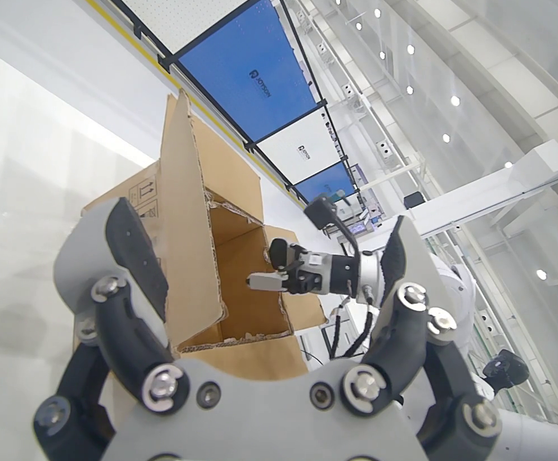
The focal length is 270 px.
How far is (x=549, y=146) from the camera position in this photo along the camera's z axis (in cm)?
391.7

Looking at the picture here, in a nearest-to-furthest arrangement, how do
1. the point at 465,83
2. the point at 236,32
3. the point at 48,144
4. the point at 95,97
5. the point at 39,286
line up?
the point at 39,286
the point at 48,144
the point at 95,97
the point at 236,32
the point at 465,83

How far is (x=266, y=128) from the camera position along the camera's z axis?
3221mm

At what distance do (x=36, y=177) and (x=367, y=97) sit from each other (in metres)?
7.595

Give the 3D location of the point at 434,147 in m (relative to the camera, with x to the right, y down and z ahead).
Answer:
(3.655, -1.951, 6.279)

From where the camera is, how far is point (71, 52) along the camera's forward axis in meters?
1.246

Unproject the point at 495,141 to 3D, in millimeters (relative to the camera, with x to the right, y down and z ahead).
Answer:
(4035, -1643, 4900)

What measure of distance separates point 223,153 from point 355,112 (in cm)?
696.3

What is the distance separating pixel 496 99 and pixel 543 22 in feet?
4.450

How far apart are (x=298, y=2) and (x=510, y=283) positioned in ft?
26.791

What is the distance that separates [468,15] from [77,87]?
613.5 cm

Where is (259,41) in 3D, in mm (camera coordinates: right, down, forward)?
(-171, -1675, 2220)

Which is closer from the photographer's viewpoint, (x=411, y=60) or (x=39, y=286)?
(x=39, y=286)

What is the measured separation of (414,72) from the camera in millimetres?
5727

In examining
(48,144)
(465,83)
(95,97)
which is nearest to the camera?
(48,144)

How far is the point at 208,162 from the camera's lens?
17.67 inches

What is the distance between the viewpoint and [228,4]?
6.149 ft

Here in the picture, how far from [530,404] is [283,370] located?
7733 mm

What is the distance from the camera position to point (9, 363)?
0.251m

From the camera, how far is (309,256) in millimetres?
402

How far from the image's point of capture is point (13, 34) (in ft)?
3.174

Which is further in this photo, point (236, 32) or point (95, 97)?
point (236, 32)

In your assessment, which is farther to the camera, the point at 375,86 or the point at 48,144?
the point at 375,86
